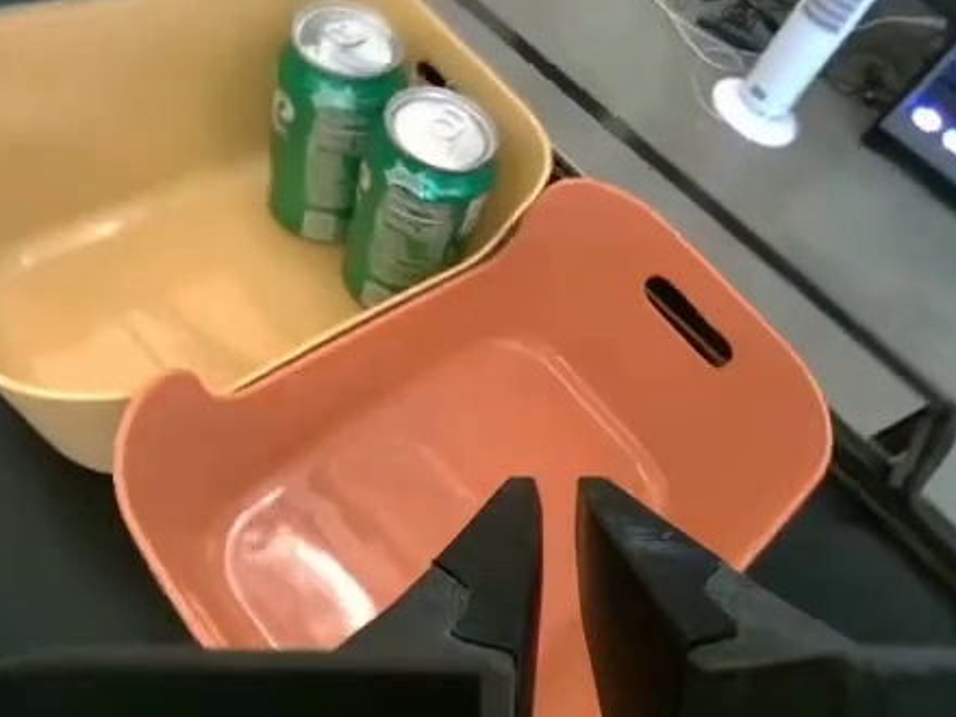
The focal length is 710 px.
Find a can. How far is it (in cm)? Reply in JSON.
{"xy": [426, 177], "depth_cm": 32.4}
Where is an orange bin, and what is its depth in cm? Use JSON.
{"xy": [581, 361], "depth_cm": 42.1}
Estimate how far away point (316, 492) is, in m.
0.35
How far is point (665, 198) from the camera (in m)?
1.83
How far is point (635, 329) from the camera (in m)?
0.39
